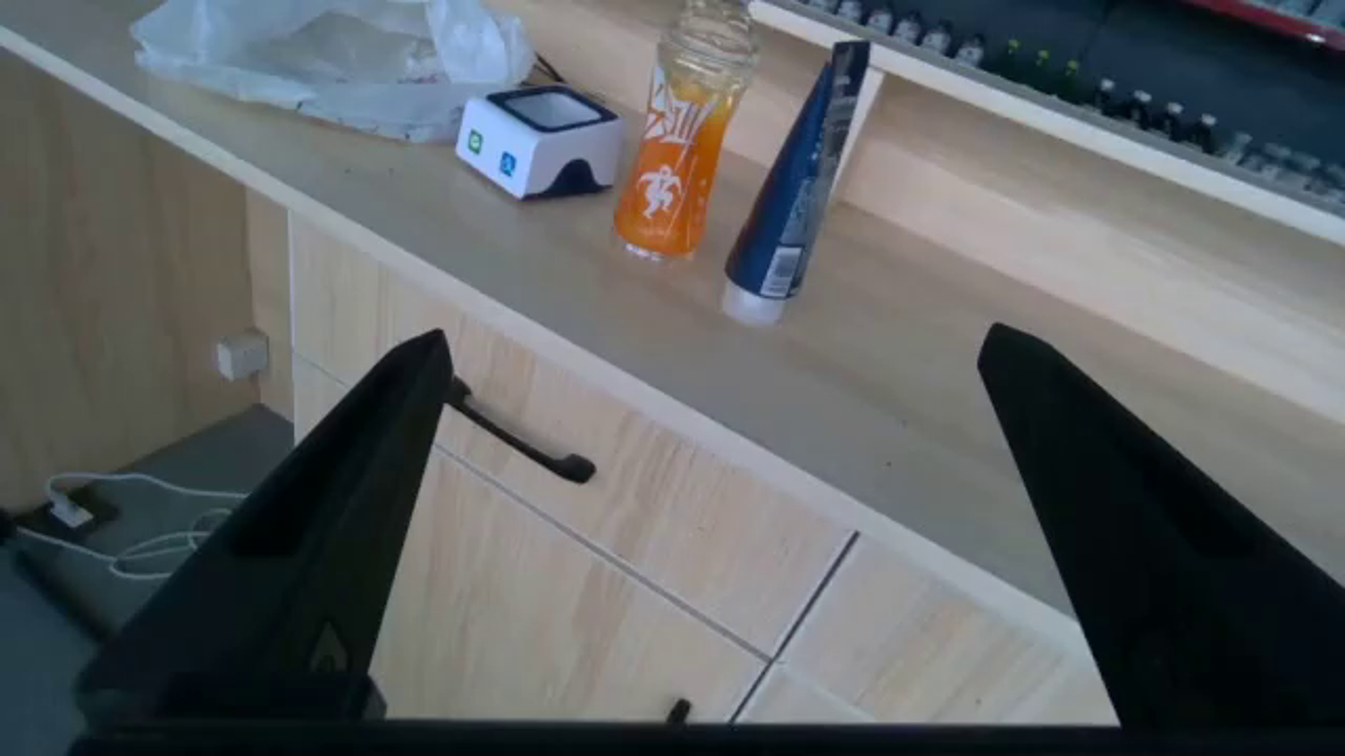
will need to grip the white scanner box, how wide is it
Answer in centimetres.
14 cm

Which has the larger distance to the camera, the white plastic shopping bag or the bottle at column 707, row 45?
the white plastic shopping bag

